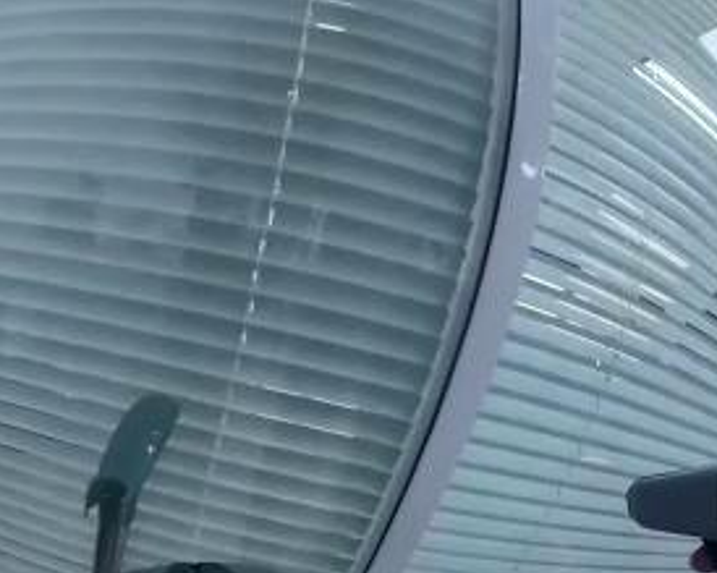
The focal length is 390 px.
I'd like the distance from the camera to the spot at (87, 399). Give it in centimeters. 24.4cm from the camera.
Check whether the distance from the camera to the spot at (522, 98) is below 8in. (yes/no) No.
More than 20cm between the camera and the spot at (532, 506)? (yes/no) Yes.
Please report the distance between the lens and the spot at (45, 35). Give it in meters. The camera is 0.231m from the spot at (45, 35).
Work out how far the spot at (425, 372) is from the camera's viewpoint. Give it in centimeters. The spot at (425, 372) sits about 31.0cm away.
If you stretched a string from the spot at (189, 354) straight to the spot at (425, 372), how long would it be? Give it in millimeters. I get 179mm.
